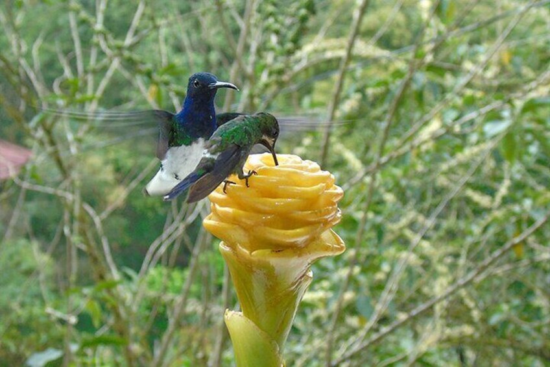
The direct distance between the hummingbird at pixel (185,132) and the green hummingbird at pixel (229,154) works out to 5 inches.
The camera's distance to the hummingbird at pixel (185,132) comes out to 30 inches.
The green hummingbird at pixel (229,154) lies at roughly 26 inches from the camera.
